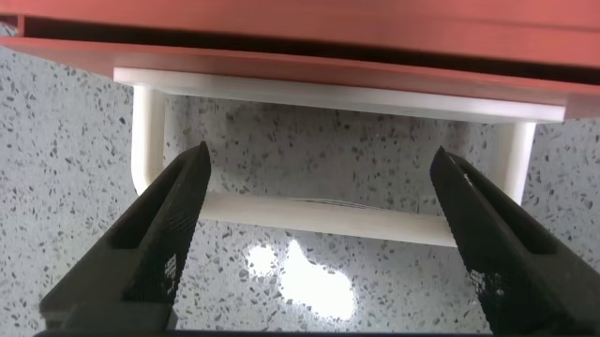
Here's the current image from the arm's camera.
Prompt: ok so the single white handle at [319, 217] and the counter at [56, 159], which one is further away from the camera in this shot
Reply in plain English.
Response: Of the single white handle at [319, 217] and the counter at [56, 159], the one sitting further away is the counter.

Prompt: what is distance of the spot at [355, 181] to the camera
Roughly is fine. Reply in plain English.
Response: In camera coordinates, the spot at [355, 181] has a depth of 16 centimetres.

Prompt: What's the distance from my viewpoint to the spot at [500, 145]? Roughly is fine. Reply in plain English.
Response: The spot at [500, 145] has a depth from the camera of 12 centimetres.

Prompt: The spot at [190, 224] or the spot at [511, 320]: which one is farther away from the camera? Reply in plain English.
Response: Checking the spot at [190, 224] against the spot at [511, 320], the farther from the camera turns out to be the spot at [190, 224].

Prompt: How far does the spot at [249, 169] lie from the point of view of this shot? Roughly is fine. Reply in plain English.
Response: Seen from the camera, the spot at [249, 169] lies at a depth of 16 centimetres.

